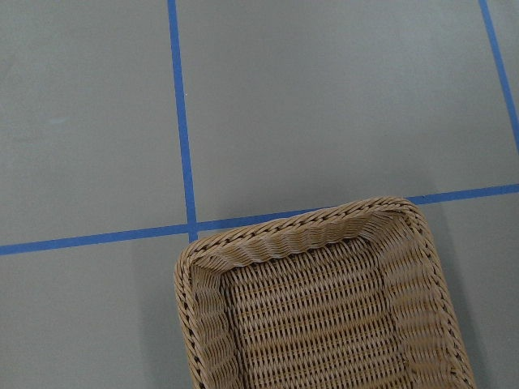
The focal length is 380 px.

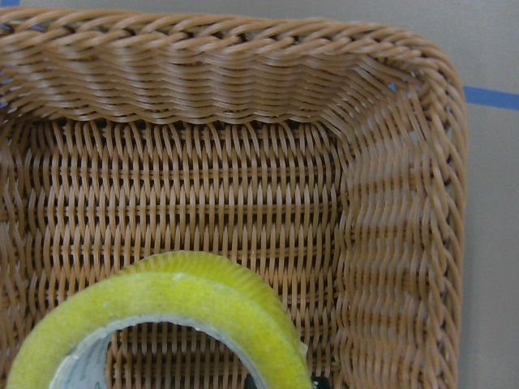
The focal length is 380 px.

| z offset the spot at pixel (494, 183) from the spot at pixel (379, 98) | 57 millimeters |
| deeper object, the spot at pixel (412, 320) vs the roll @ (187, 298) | the spot at pixel (412, 320) |
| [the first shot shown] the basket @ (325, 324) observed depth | 395 millimeters |
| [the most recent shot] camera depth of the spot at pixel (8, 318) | 195 millimeters |
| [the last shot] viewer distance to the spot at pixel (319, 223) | 215 millimeters |
